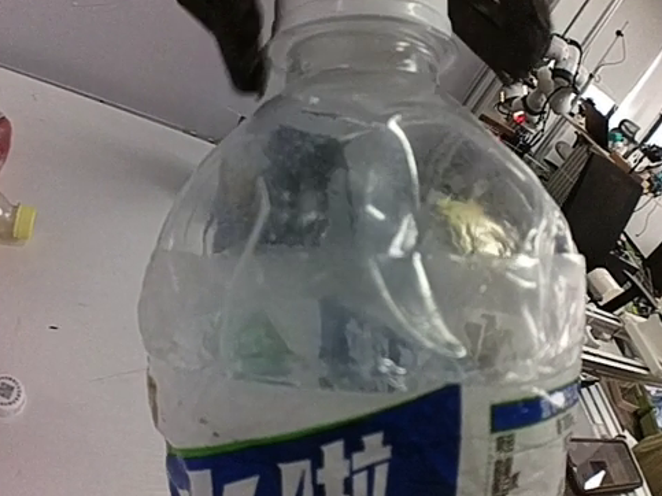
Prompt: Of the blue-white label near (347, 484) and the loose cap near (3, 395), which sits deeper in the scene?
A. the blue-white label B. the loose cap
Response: B

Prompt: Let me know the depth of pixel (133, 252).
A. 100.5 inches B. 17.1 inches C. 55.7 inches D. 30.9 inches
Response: B

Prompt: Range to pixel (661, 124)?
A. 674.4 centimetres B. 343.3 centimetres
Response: B

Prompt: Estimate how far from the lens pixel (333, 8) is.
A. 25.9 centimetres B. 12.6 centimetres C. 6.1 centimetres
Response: C

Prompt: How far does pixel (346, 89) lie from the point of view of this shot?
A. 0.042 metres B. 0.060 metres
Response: B

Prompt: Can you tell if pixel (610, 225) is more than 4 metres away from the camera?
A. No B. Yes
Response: A

